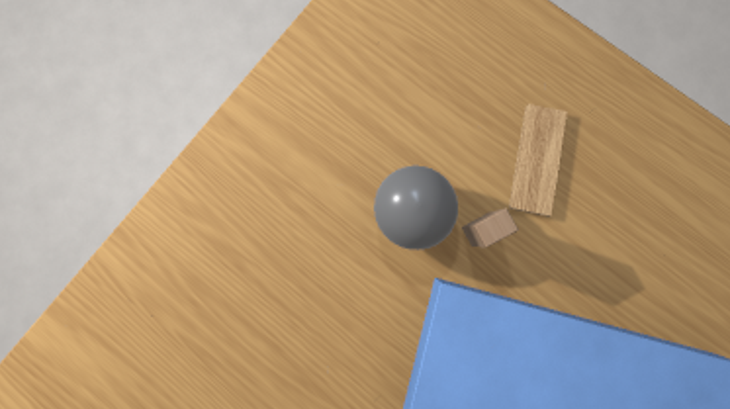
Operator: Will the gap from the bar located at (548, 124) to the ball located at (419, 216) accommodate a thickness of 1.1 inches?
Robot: yes
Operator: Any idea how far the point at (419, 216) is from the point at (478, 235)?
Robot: 1.8 inches
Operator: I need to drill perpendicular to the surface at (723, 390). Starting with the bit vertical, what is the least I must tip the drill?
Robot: 0°
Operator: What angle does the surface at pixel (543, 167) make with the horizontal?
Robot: 0°
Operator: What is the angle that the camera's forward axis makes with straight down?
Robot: 5°
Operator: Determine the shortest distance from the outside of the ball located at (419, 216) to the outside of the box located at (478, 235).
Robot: 0.4 inches
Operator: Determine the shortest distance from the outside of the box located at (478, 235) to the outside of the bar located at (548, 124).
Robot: 0.7 inches
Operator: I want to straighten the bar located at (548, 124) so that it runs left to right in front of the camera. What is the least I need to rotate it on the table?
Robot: 78°
